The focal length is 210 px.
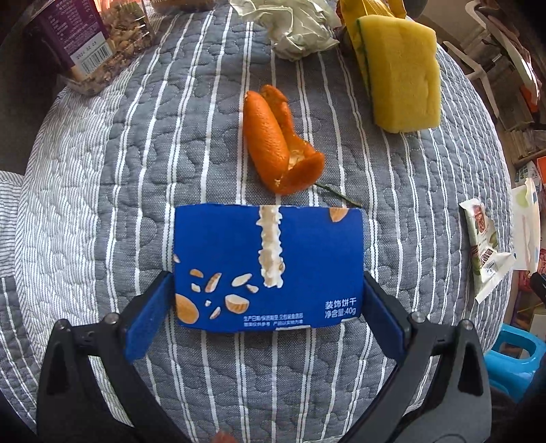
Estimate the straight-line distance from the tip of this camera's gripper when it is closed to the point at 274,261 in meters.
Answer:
0.048

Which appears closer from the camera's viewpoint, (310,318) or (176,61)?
(310,318)

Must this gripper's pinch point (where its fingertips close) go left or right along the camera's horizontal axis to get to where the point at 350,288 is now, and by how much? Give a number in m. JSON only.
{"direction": "right", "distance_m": 0.041}

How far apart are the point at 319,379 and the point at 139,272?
12.8 centimetres

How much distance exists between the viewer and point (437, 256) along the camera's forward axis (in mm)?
116

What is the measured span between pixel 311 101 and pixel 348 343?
0.523ft

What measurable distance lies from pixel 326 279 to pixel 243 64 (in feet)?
0.491

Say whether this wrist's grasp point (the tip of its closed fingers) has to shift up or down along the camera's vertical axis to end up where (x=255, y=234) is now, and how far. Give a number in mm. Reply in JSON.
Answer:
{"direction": "up", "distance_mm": 27}

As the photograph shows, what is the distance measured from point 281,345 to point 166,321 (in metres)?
0.066

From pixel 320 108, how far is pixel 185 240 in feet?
0.381

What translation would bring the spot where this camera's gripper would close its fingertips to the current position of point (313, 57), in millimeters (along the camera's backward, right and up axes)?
(-1, 40, 162)

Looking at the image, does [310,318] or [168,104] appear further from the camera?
[168,104]

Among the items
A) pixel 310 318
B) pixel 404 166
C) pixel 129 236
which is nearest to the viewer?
pixel 310 318

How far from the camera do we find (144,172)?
110 mm

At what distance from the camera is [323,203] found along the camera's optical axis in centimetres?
11.7

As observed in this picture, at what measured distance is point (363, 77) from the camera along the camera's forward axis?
0.376 ft

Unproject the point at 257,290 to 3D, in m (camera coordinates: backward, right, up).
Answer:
(-0.084, -0.003, -0.031)

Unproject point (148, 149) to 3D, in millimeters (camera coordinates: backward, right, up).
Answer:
(-112, -71, 41)

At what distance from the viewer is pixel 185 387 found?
9.4 cm

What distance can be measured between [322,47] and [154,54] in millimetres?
138

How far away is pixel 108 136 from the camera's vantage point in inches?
4.38

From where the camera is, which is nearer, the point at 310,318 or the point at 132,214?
the point at 310,318

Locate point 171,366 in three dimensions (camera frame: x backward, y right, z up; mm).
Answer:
(-95, -57, -93)

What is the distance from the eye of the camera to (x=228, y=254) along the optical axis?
0.279 ft

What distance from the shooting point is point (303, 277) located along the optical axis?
0.283ft

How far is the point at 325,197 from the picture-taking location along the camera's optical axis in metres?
0.117

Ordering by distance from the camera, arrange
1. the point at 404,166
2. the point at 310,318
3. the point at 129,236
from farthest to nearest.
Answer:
the point at 404,166
the point at 129,236
the point at 310,318
